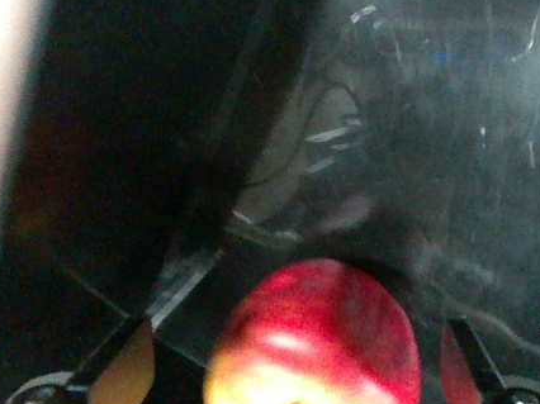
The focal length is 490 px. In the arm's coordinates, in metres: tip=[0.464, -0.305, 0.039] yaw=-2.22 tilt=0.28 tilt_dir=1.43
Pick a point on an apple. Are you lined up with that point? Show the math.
Apple: at (313, 362)
Where the gripper would land: (297, 345)
Offset right in the image ~ 0.011 m
Offset up in the image ~ 0.008 m (measured in the arm's xy plane; from this camera angle, the point appears below the landing spot)
Image right, in the arm's axes = (cos(yaw), sin(yaw)) = (cos(-2.22), sin(-2.22)) = (-0.605, -0.797)
Image up, in the arm's axes = (-sin(yaw), cos(yaw)) = (0.797, -0.605)
Move = offset right * image right + offset up * image up = 0.011 * (-0.605, -0.797) + 0.008 * (0.797, -0.605) = (0.000, -0.014) m
Goal = tip + move = (0.464, -0.305) + (0.000, -0.014) = (0.464, -0.319) m
Distance to move = sqrt(0.000**2 + (-0.014)**2) = 0.014 m
Lined up (within 0.02 m)? 0.014 < 0.02, so yes
